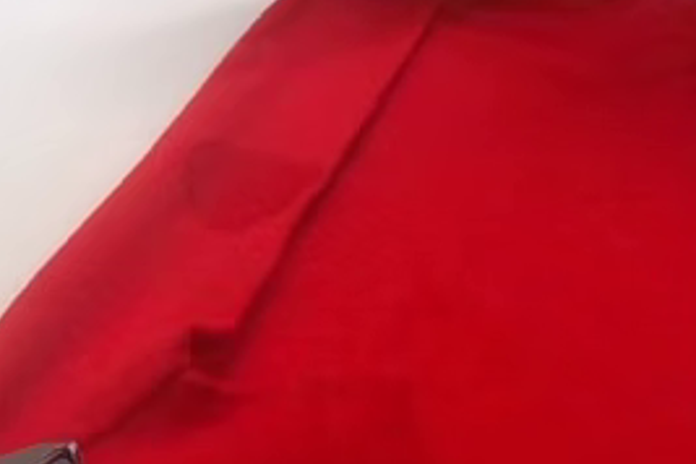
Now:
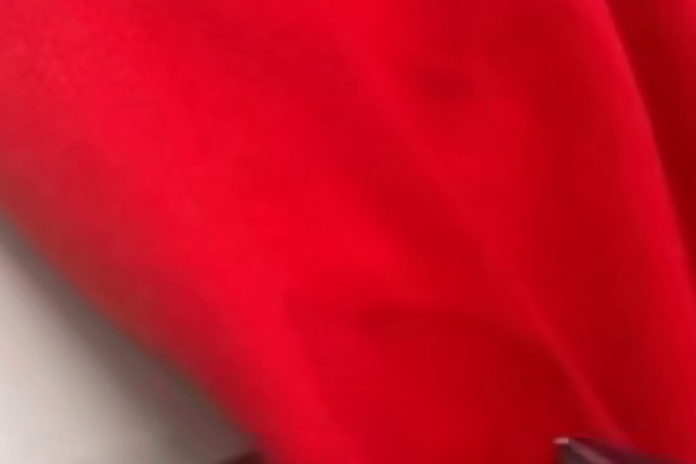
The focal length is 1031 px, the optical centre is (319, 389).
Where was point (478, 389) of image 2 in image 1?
[272, 225]
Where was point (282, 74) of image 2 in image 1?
[215, 143]
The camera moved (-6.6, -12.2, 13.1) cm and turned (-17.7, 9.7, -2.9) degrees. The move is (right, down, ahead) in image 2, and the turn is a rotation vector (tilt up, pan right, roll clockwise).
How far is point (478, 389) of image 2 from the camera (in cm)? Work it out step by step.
In image 1: (272, 225)
Lens distortion: small
Without the rotation = (272, 225) rotated by (17.7, -9.7, 2.9) degrees = (96, -147)
Parallax in y = -147 - 389 = -536 px
Pixels from centre = -147 - 389 = -536 px
Depth = (focal length * move down - pixels from centre * move ahead) / parallax = (1031 * (-12.2) - (-536) * 13.1) / (-536) = (-12578.2 - (-7021.6)) / (-536) = -5556.6 / (-536) = 10.4 cm
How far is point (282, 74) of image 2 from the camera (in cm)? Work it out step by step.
In image 1: (215, 143)
Lens distortion: small
Without the rotation = (215, 143) rotated by (17.7, -9.7, 2.9) degrees = (29, -261)
Parallax in y = -261 - 74 = -335 px
Pixels from centre = -261 - 389 = -650 px
Depth = (focal length * move down - pixels from centre * move ahead) / parallax = (1031 * (-12.2) - (-650) * 13.1) / (-335) = (-12578.2 - (-8515)) / (-335) = -4063.2 / (-335) = 12.1 cm
